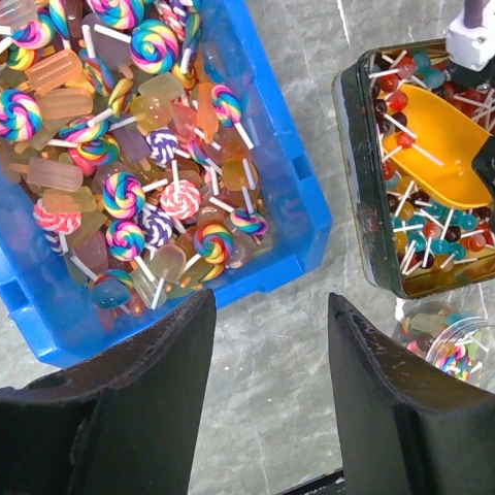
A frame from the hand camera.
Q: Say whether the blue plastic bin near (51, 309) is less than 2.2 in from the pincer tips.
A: no
